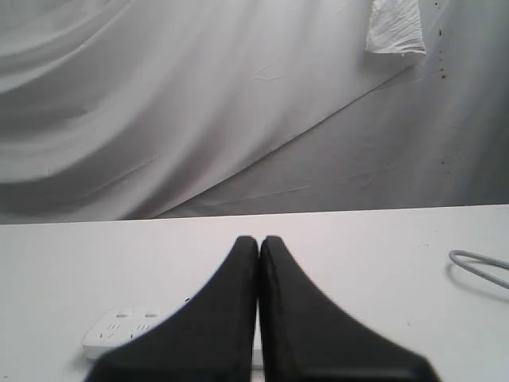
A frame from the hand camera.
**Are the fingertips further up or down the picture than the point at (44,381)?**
Up.

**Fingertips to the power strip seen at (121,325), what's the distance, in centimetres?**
About 42.1 centimetres.

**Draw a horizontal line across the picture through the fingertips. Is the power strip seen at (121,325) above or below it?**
Below.

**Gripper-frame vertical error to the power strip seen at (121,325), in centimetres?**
26.6 centimetres down.

